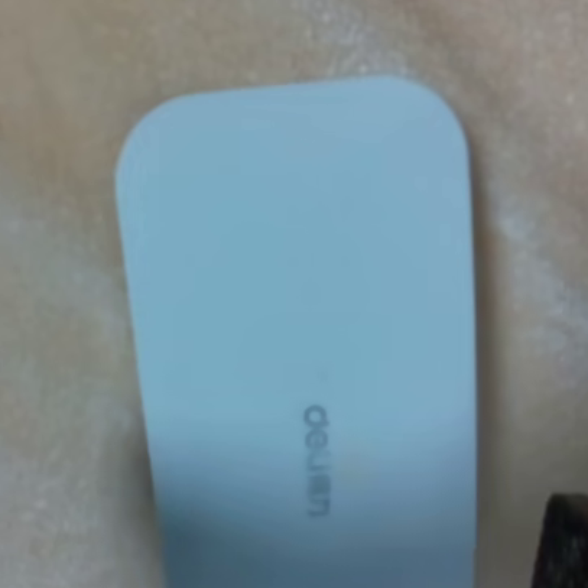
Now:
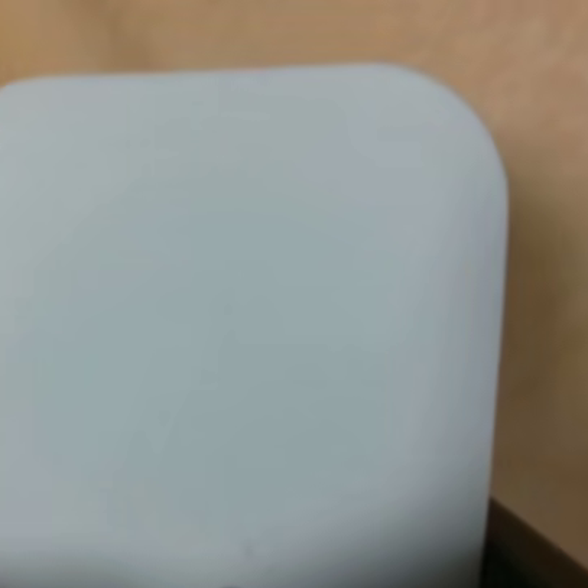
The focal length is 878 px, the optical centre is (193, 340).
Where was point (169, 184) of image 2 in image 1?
out of view
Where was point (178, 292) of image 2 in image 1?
out of view
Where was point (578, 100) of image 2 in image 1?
out of view
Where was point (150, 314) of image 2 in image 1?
out of view
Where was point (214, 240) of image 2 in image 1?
out of view
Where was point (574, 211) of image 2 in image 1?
out of view
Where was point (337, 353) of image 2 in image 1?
out of view
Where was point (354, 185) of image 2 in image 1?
out of view
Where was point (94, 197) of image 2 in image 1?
out of view
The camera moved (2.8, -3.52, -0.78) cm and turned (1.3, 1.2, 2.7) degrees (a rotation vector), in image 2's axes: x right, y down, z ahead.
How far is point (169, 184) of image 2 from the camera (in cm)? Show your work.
In image 1: out of view, so can't triangulate
Depth ≈ 9.0 cm
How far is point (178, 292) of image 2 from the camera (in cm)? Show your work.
In image 1: out of view, so can't triangulate
Depth ≈ 9.3 cm
